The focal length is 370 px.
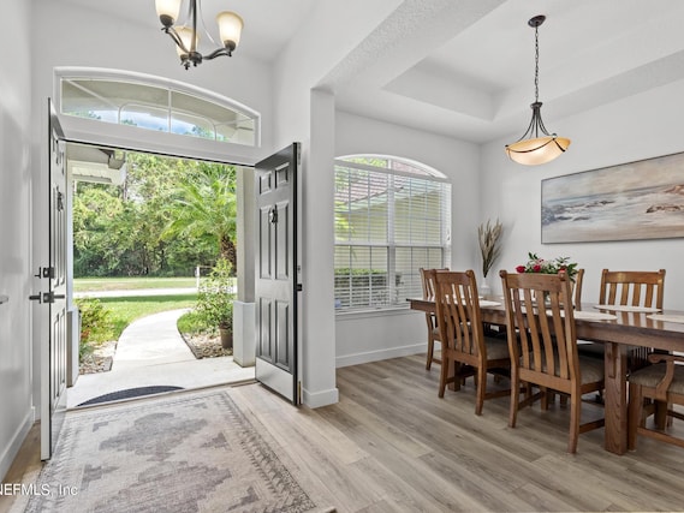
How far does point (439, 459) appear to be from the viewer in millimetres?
2194

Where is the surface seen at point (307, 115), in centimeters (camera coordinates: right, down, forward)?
(-30, -118, 309)

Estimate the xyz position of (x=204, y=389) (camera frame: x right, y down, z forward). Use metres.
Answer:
(-1.26, 1.22, 3.33)

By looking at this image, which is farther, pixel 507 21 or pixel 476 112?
pixel 476 112

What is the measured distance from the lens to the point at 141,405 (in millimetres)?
2938

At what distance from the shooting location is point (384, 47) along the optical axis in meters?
2.55

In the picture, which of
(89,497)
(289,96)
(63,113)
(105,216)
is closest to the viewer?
(89,497)

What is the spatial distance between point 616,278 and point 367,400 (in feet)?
7.95

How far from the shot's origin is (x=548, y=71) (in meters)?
3.90

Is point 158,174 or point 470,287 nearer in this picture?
point 470,287

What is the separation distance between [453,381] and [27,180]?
362 centimetres

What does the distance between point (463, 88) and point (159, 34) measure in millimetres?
3148

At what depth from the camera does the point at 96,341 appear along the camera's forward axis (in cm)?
525

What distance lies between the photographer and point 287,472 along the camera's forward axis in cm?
204

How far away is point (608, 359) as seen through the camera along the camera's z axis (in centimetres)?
234

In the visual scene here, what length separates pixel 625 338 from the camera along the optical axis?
2174 millimetres

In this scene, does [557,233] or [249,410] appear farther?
[557,233]

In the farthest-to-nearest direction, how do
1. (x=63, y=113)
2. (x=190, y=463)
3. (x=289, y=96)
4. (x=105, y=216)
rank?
(x=105, y=216)
(x=289, y=96)
(x=63, y=113)
(x=190, y=463)

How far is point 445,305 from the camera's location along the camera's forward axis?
3.11 m

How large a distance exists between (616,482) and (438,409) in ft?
3.86

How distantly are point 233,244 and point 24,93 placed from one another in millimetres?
4070

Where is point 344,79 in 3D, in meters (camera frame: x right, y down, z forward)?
(0.01, -1.39, 2.90)

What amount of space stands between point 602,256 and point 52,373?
500cm
